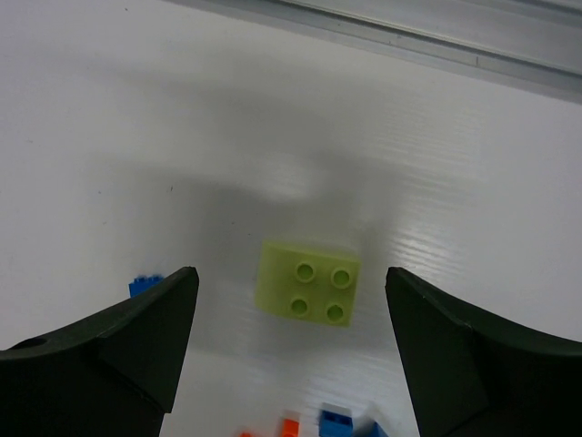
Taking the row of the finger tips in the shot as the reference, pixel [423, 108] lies above it.
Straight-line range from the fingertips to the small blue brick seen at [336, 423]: 9.0 centimeters.
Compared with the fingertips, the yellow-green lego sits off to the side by 0.6 centimeters right.
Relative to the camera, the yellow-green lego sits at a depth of 16.1 centimeters.
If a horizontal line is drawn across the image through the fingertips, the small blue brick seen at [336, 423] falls below it.
